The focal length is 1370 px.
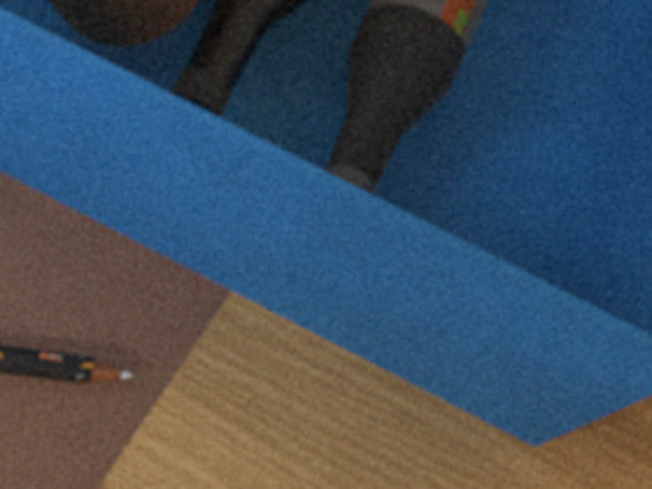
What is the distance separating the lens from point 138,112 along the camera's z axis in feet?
1.982

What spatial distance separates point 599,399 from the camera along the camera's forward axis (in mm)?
678

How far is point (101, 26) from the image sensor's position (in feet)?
2.245

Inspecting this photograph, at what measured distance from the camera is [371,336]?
72.4cm

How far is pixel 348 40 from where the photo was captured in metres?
0.814

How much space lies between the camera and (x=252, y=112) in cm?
78.2
